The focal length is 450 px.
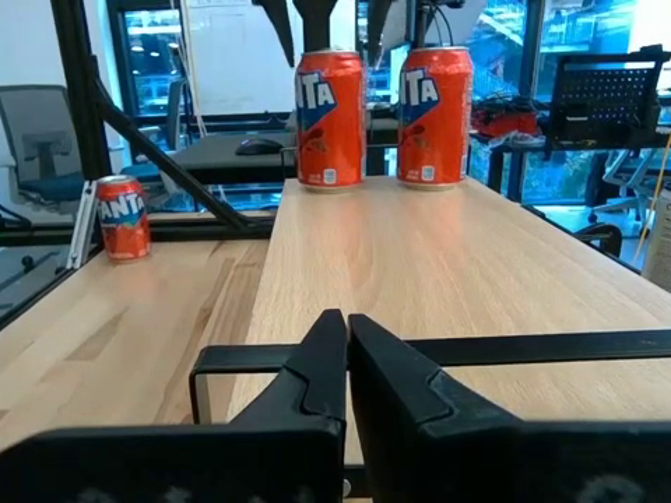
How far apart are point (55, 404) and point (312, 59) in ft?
1.20

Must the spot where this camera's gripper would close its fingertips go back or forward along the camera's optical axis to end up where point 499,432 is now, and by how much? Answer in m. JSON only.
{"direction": "back", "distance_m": 0.069}

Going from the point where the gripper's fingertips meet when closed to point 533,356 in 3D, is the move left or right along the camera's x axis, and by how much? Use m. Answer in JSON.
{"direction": "right", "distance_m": 0.066}

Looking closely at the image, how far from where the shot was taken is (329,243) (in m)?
0.29

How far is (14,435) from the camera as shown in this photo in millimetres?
330

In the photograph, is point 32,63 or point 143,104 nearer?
point 32,63

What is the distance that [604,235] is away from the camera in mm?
679

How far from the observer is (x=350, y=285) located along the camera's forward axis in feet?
0.77

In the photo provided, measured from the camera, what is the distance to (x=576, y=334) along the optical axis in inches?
7.12

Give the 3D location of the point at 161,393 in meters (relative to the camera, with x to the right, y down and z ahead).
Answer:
(-0.150, 0.122, 0.380)

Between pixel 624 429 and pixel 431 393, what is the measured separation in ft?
0.11

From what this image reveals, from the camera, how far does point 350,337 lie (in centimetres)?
9.0

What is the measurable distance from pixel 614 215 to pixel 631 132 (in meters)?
2.04

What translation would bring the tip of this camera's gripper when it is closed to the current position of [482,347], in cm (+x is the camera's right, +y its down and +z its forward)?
(5.0, 1.7, 6.3)

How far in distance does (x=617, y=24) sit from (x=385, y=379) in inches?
155.50

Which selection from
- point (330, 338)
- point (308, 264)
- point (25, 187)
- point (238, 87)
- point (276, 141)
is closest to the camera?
point (330, 338)

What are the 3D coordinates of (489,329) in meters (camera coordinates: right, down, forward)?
(0.064, 0.032, 0.192)

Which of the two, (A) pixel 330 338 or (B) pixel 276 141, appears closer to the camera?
(A) pixel 330 338

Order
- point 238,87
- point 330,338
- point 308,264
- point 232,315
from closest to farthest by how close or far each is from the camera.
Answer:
point 330,338, point 308,264, point 232,315, point 238,87

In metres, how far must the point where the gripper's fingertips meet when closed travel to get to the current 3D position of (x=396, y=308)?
0.10

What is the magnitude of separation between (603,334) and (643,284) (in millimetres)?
73

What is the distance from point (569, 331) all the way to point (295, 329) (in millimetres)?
113

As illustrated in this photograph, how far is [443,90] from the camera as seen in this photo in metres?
0.39

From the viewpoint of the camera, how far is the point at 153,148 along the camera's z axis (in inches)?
27.83

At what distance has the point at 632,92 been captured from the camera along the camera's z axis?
1919 millimetres

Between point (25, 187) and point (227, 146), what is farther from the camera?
point (25, 187)

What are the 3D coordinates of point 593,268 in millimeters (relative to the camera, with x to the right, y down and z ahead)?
(138, 9, 249)
